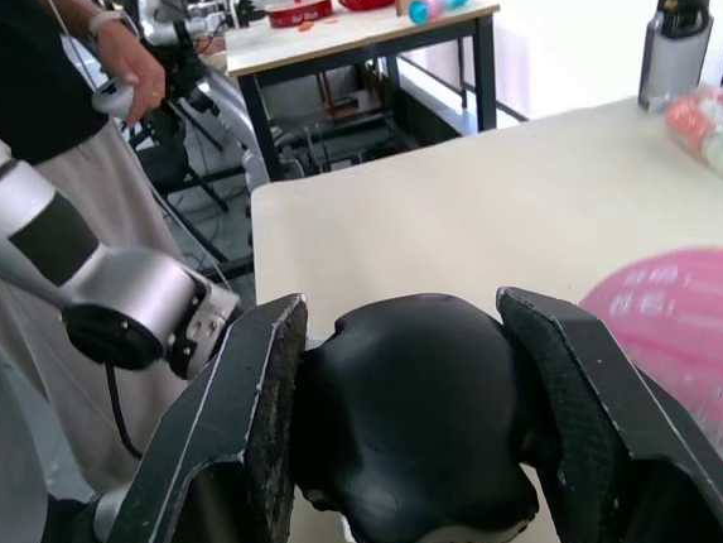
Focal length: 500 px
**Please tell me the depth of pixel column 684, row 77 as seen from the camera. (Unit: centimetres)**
About 76.9 cm.

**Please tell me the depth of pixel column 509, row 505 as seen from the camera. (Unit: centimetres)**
About 6.9 cm.

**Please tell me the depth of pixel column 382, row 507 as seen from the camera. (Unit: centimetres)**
About 6.8 cm.

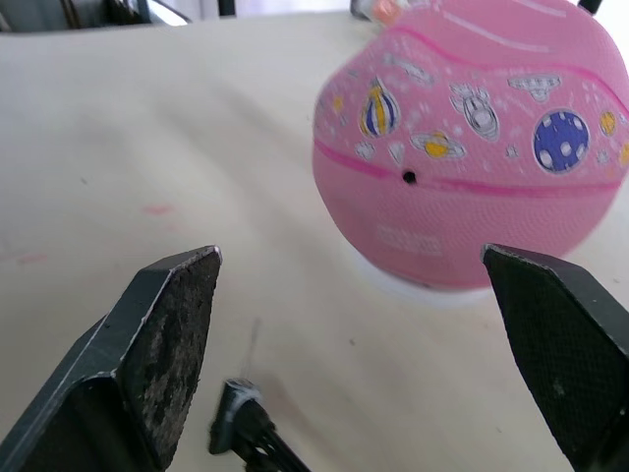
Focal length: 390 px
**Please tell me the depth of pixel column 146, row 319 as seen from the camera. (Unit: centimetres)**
About 6.3 cm.

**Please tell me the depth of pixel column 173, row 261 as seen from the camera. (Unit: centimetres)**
About 8.0 cm.

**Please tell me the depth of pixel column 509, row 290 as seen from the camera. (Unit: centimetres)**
About 8.9 cm.

